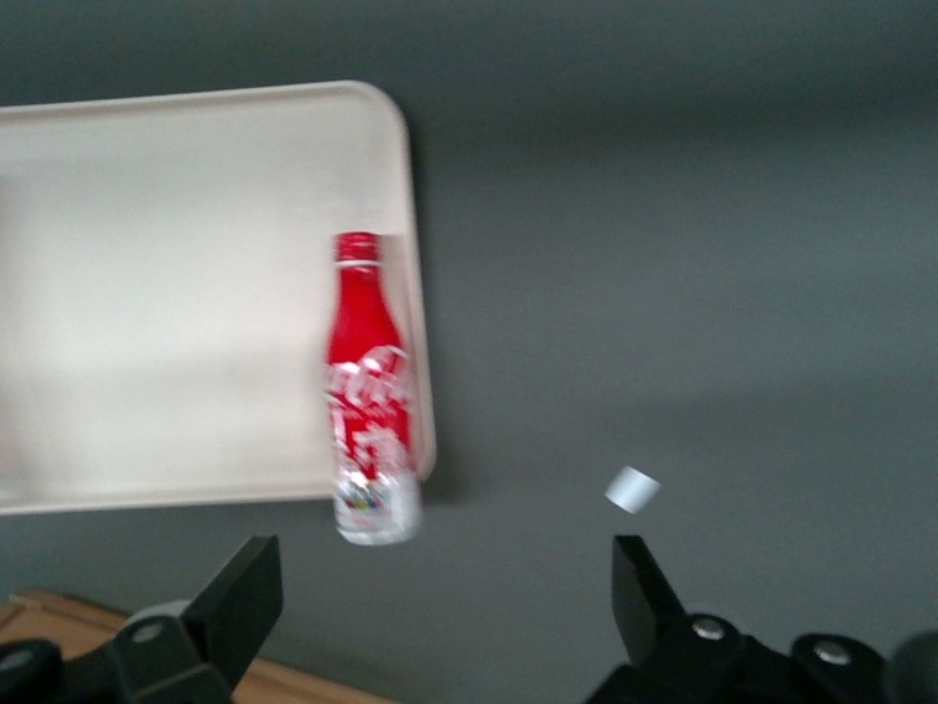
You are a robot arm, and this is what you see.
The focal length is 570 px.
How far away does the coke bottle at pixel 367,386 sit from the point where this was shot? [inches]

~13.6 inches

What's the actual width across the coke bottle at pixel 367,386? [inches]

~2.0 inches

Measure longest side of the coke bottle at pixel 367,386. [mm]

~197 millimetres

